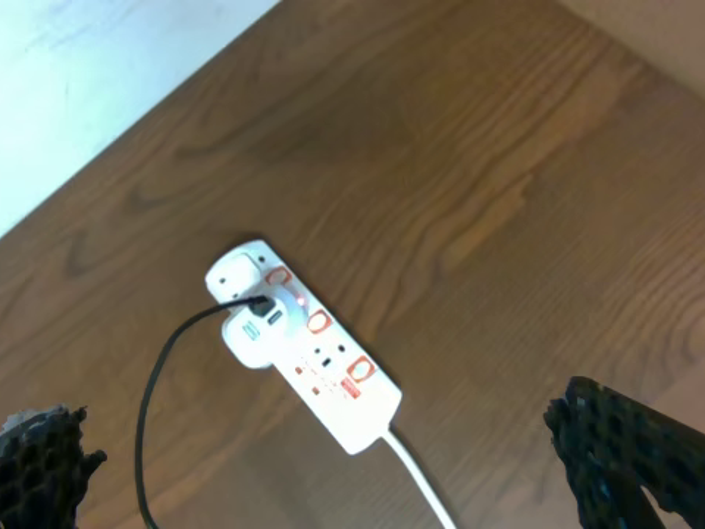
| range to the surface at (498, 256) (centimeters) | 44.9 |
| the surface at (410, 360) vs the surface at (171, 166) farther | surface at (171, 166) |
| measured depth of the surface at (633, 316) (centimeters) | 42.1 |
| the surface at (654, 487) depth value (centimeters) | 7.1 |
